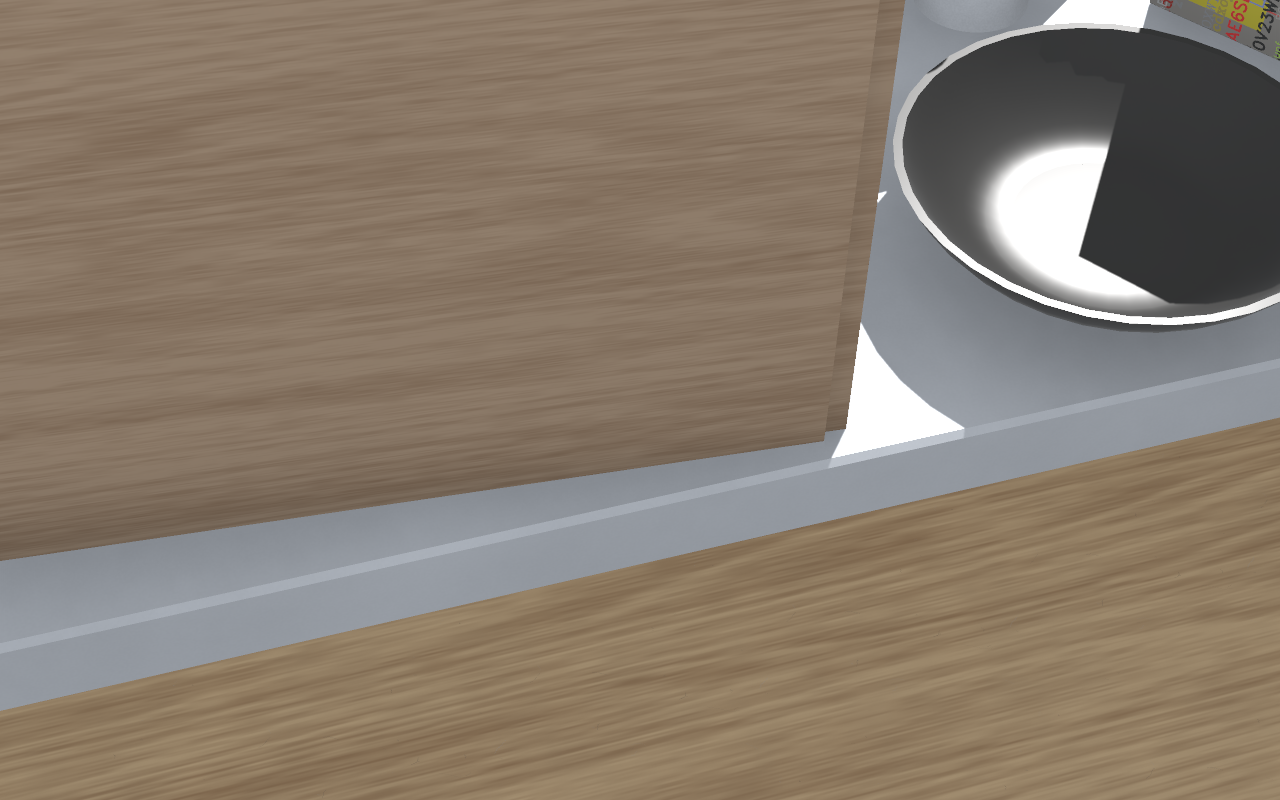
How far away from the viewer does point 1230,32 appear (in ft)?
2.376

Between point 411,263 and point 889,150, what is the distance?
0.234 meters

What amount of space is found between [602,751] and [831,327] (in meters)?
0.838

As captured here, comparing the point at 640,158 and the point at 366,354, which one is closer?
the point at 640,158

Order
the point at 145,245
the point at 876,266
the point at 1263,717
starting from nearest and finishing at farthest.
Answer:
the point at 145,245 < the point at 876,266 < the point at 1263,717

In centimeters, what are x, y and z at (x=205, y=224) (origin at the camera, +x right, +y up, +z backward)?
(-10.6, 4.3, -48.2)

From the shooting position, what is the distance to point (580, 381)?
0.551m

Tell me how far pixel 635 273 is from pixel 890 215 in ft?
0.534

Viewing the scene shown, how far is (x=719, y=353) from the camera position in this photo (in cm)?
55.4

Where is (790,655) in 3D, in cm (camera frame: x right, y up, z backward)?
(10.7, -18.2, -140.3)

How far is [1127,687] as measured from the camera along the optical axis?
1.389 m

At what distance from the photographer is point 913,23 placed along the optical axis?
0.731m

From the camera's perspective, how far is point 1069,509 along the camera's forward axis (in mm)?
1497

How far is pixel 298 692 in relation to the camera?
1376 millimetres

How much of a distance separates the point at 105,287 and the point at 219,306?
0.029m

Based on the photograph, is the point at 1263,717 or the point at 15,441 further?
the point at 1263,717

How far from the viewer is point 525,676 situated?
1388 millimetres
